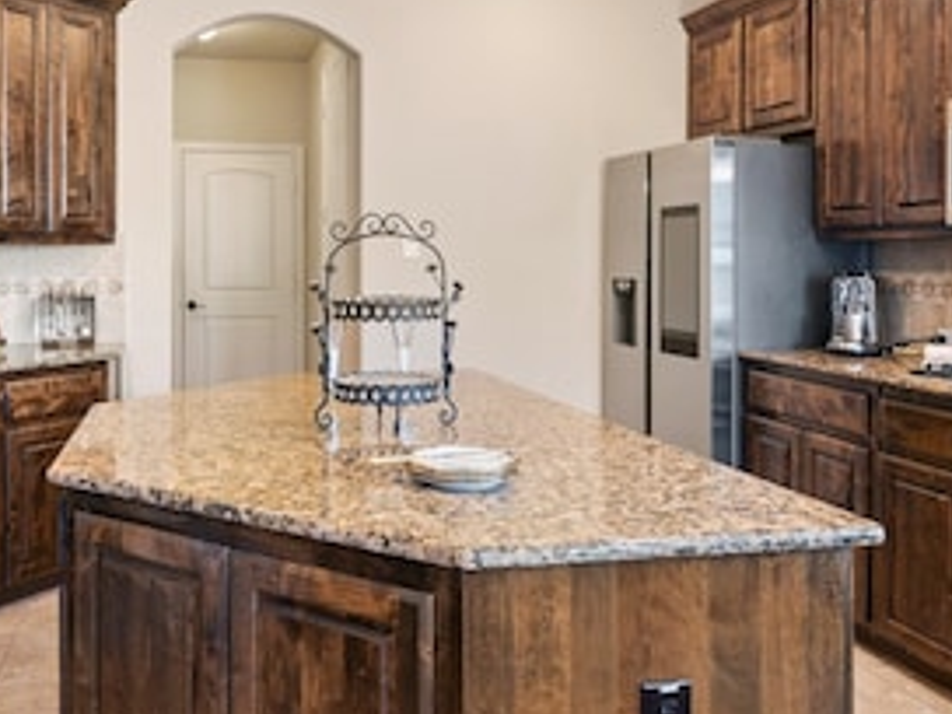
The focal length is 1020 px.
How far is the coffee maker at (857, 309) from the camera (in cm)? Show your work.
Opposite edges: (855, 271), (854, 355)
True size ≈ 31.3 cm
Apparent size = √((855 - 854)² + (355 - 271)²) = 84 px
Distance = focal length · true size / apparent size = 1020 · 31.3 / 84 = 380.1 cm
